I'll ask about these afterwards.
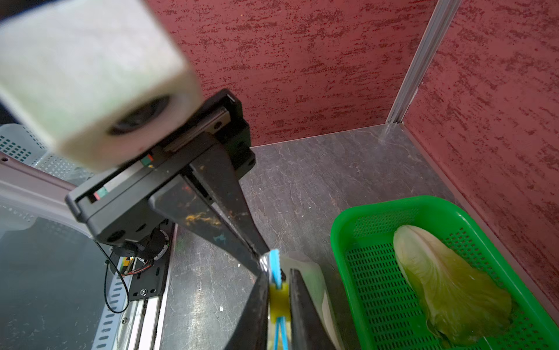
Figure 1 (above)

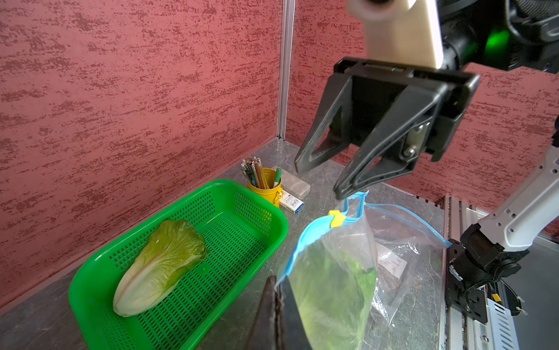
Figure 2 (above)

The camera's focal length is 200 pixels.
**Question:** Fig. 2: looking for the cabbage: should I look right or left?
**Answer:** left

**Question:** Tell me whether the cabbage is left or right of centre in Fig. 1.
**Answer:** right

